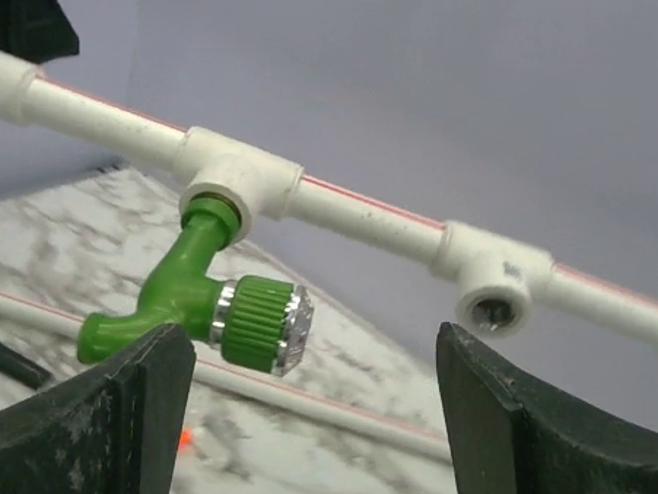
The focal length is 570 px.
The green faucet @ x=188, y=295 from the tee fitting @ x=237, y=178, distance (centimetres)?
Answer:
7.7 centimetres
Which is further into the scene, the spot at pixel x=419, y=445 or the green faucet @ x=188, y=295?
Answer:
the spot at pixel x=419, y=445
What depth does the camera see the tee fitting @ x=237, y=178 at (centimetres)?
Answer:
28.0 centimetres
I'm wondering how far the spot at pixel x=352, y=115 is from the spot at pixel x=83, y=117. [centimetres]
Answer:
51.9 centimetres
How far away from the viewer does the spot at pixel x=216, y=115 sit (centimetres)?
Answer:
91.1 centimetres
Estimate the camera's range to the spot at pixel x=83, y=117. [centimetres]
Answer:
30.1 centimetres
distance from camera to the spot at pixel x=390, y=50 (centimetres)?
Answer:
72.2 centimetres
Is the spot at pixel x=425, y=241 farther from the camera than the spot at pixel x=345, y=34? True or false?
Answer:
false
